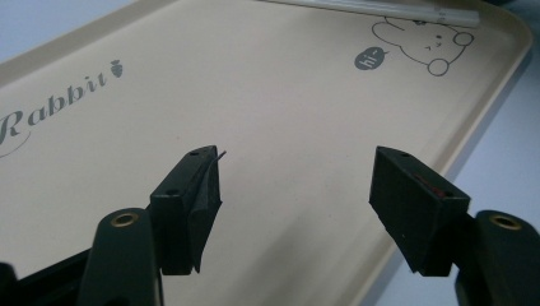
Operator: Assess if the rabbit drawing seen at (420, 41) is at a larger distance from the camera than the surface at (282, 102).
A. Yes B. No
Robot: A
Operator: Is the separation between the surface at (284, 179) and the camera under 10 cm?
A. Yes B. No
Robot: B
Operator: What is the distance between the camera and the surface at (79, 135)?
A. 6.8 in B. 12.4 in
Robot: A
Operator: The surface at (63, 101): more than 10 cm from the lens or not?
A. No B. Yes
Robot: B
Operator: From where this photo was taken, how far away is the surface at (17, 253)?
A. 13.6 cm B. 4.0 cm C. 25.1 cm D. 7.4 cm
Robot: A
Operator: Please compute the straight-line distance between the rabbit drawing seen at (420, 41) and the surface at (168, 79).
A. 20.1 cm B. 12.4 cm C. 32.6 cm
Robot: A
